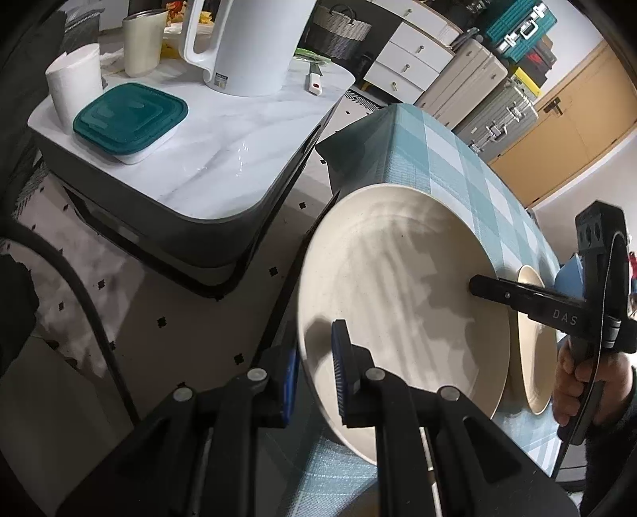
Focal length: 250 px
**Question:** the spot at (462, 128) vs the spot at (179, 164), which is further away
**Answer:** The spot at (462, 128)

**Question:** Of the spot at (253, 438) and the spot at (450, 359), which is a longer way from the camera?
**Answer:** The spot at (450, 359)

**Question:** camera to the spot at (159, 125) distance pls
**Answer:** 19.4 cm

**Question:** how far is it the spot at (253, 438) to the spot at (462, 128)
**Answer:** 171.5 cm

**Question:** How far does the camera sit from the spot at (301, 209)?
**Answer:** 70.9 cm

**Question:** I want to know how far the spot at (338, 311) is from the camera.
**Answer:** 13.5 cm

